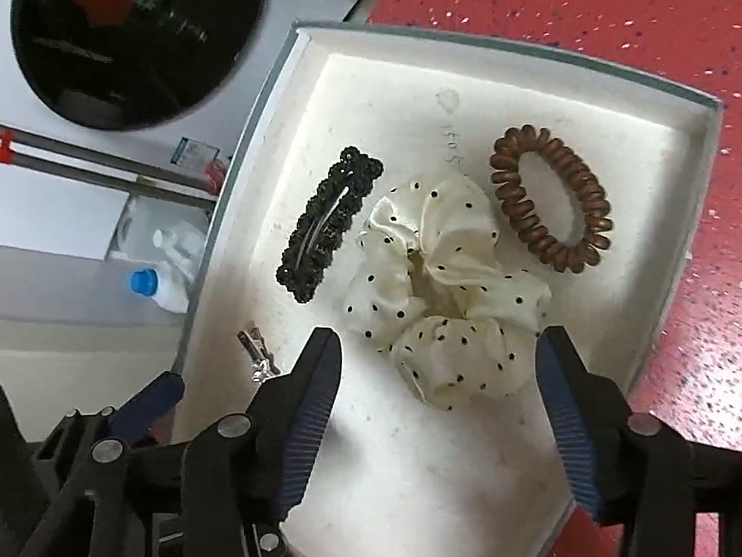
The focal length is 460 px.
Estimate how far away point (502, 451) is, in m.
0.17
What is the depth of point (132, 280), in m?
0.80
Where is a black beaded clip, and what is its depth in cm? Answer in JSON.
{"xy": [348, 183], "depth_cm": 22.0}
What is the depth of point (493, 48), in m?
0.17
